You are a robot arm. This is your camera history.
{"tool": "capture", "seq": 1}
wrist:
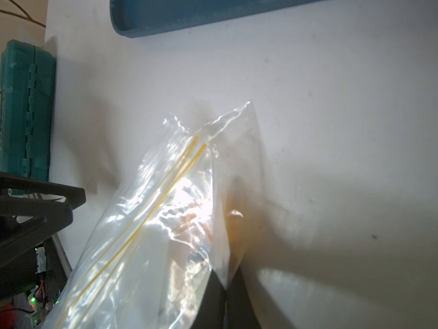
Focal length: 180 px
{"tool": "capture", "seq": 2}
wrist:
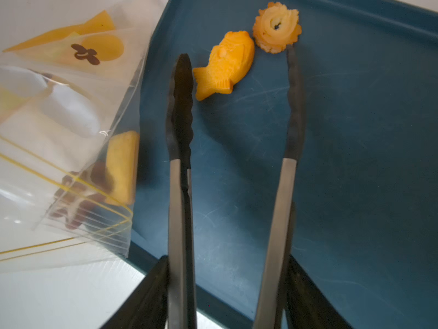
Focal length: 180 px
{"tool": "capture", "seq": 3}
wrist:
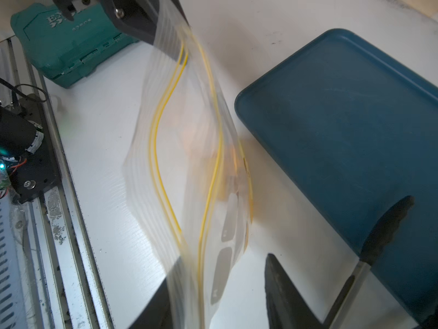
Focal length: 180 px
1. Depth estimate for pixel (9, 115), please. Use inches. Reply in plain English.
Pixel (9, 115) is at a depth of 11.4 in.
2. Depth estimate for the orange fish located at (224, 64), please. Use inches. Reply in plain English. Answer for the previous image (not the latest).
From the lens, the orange fish located at (224, 64) is about 5.9 in away.
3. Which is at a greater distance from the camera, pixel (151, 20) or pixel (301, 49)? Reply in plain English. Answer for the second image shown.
Between pixel (301, 49) and pixel (151, 20), the one that lies farther from the camera is pixel (151, 20).
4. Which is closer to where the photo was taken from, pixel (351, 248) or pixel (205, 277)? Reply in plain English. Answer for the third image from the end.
For pixel (351, 248) versus pixel (205, 277), closer to the camera is pixel (351, 248).
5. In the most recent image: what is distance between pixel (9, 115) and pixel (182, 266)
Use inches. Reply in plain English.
Going straight from pixel (9, 115) to pixel (182, 266) covers 15.1 in.
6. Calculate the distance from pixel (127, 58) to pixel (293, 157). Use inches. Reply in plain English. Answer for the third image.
The direct distance between pixel (127, 58) and pixel (293, 157) works out to 15.1 in.
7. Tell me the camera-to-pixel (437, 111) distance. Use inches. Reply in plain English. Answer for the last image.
Relative to the camera, pixel (437, 111) sits at a depth of 10.7 in.
